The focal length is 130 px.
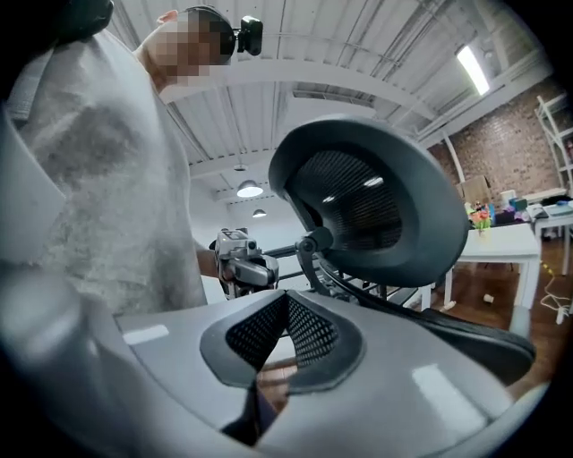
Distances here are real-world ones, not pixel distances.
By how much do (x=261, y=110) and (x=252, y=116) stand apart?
0.626ft

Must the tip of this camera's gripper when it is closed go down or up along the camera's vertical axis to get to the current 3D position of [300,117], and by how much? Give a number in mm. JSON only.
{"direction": "up", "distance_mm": 1612}

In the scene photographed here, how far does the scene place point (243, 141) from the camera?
7.593ft

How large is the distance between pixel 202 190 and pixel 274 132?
2.586 m

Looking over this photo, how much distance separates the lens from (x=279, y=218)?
607.6cm

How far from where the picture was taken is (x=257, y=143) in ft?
8.061

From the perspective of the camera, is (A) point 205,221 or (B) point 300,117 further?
(A) point 205,221

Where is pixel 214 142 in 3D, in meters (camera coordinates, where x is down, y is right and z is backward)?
(-1.556, -1.357, -2.116)

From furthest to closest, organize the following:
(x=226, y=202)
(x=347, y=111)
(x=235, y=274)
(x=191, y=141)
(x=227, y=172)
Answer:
1. (x=226, y=202)
2. (x=227, y=172)
3. (x=191, y=141)
4. (x=347, y=111)
5. (x=235, y=274)

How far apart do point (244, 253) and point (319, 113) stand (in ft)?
7.160

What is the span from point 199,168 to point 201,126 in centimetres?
113.2

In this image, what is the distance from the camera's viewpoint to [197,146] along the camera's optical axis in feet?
6.667

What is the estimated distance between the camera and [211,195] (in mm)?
4050

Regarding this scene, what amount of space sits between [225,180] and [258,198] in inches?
89.59

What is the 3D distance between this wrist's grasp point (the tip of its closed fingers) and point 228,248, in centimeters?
23.8

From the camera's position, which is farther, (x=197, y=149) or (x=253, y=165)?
(x=253, y=165)

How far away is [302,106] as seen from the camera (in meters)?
1.441

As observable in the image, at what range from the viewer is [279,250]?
102.6 centimetres

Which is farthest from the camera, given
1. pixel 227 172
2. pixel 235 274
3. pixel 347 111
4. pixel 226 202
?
pixel 226 202

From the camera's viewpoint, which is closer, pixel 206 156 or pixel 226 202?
pixel 206 156

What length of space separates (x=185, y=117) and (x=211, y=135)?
575 millimetres

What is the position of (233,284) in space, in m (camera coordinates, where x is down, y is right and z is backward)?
(0.137, -0.126, -0.291)

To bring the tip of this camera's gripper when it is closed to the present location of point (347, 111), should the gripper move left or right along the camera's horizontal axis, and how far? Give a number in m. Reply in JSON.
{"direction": "right", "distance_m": 0.914}

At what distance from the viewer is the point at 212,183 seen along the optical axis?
146.86 inches

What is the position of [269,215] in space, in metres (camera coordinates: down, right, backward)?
(-0.484, -0.775, -6.025)

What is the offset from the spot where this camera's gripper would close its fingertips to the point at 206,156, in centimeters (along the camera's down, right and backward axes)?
(-150.9, -169.7, -232.3)

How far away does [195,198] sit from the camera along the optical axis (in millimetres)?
3036
